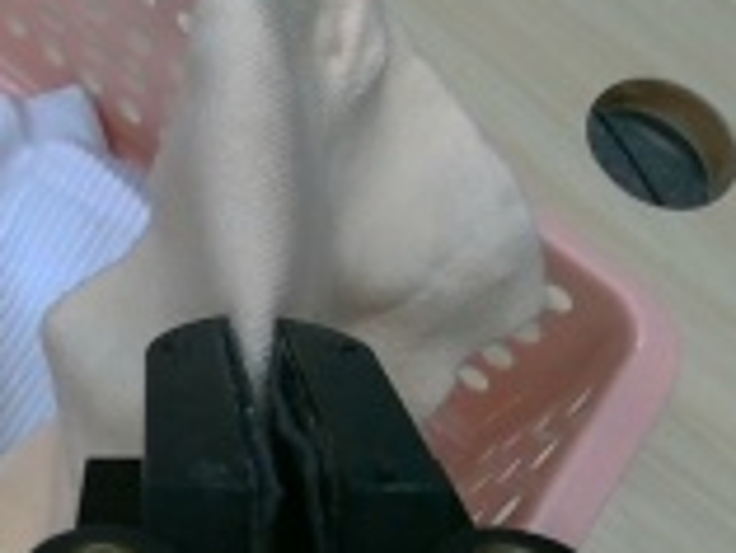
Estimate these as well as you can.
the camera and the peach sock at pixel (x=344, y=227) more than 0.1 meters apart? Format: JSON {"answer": true}
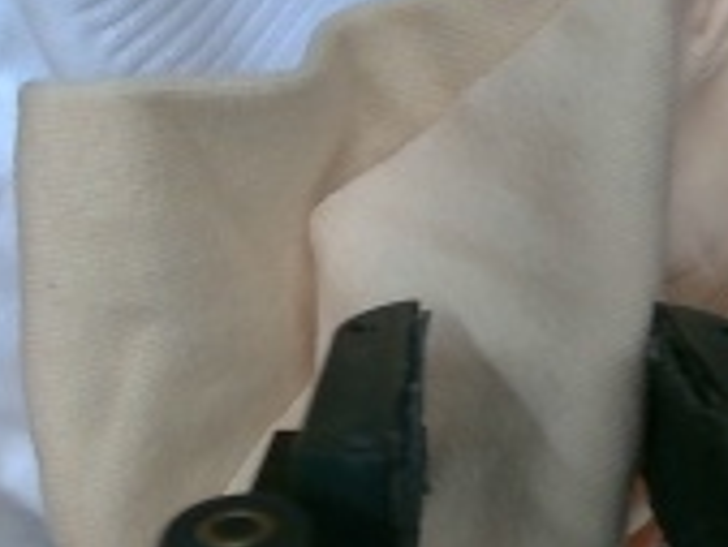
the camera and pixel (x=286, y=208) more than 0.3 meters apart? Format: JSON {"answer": false}
